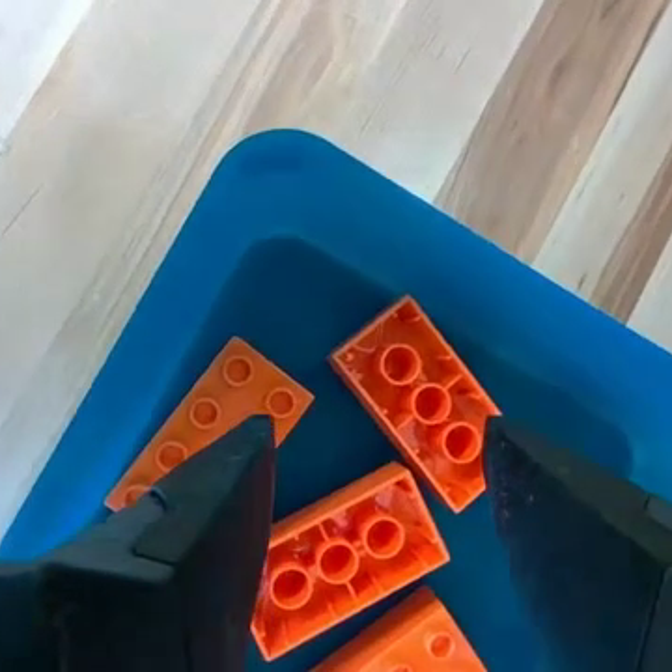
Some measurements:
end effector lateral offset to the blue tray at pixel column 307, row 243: Left: 2.0 cm.
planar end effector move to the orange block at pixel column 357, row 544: Left: 0.3 cm and down: 7.4 cm.
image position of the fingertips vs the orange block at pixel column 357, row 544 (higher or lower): Higher.
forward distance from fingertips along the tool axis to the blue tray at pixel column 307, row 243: 10.6 cm.
